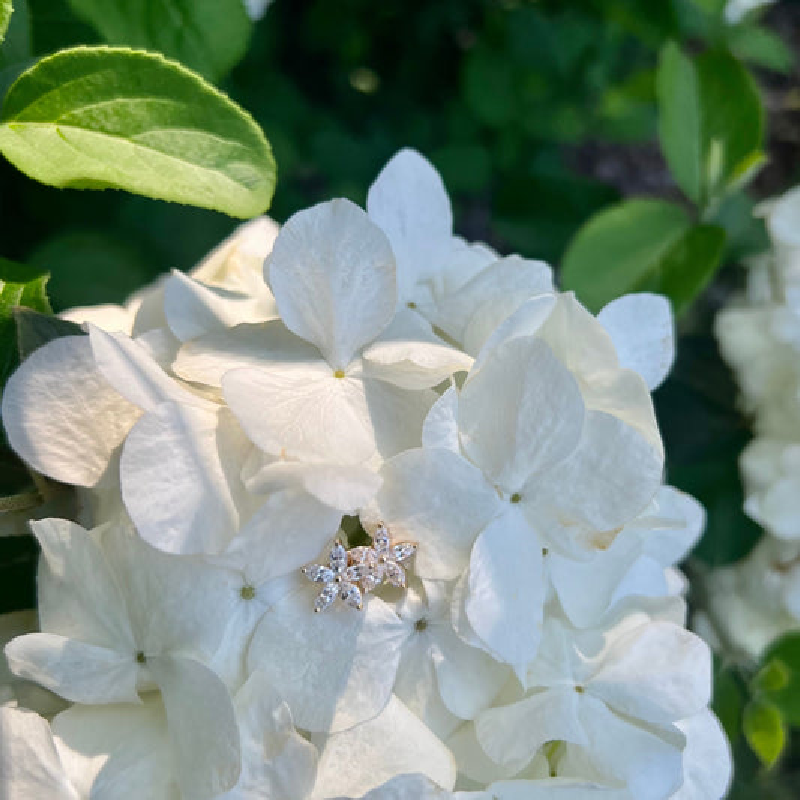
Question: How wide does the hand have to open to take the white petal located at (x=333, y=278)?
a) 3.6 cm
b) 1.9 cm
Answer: b

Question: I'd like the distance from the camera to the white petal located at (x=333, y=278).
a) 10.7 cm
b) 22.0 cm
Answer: b

